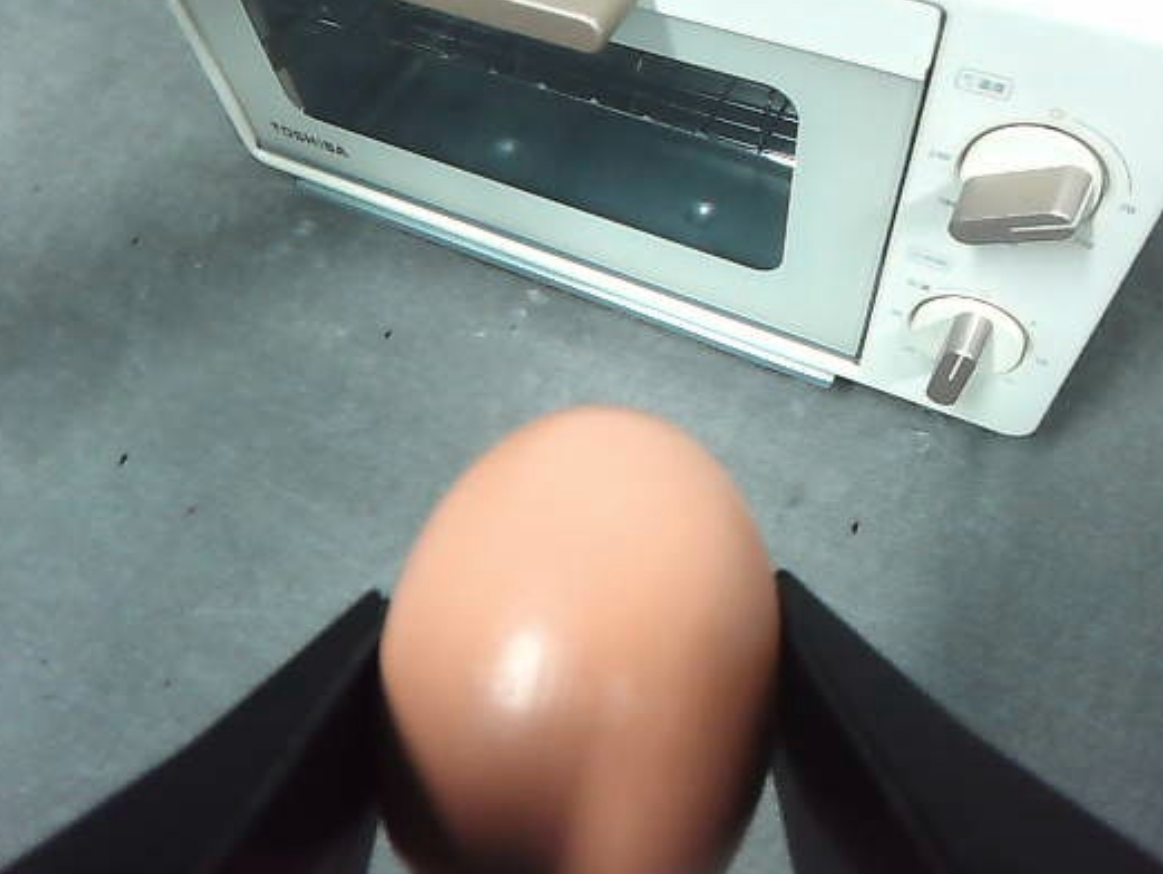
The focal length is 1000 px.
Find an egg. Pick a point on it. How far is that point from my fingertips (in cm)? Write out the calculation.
Where the fingertips would meet: pixel (580, 612), depth ≈ 12.3 cm
Egg: pixel (582, 629), depth ≈ 8.7 cm
Ahead = object depth − fingertip depth = 8.7 − 12.3 = -3.6 cm
Right of the fingertips ≈ 0.0 cm
Down from the fingertips ≈ -0.7 cm
Total distance = √(ahead² + right² + down²) = √((-3.6)² + 0.0² + (-0.7)²) = 3.7 cm
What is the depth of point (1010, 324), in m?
0.32
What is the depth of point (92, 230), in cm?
49.9
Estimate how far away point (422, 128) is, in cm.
43.4
